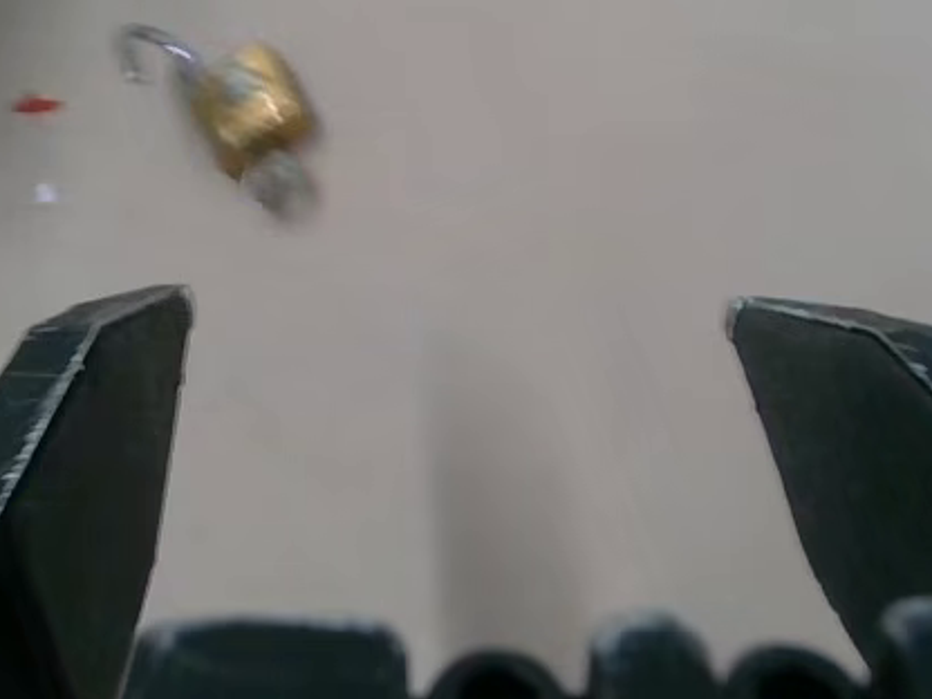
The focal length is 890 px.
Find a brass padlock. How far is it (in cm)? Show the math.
Location: (254, 115)
Opposite edges: (200, 129), (274, 51)
Apparent size = √((274 - 200)² + (129 - 51)²) = 108 px
Actual size ≈ 2.5 cm
Distance = focal length · actual size / apparent size = 890 · 2.5 / 108 = 20.6 cm
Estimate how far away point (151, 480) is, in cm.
8.4
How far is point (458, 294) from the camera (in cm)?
16.9
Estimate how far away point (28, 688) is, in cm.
6.4
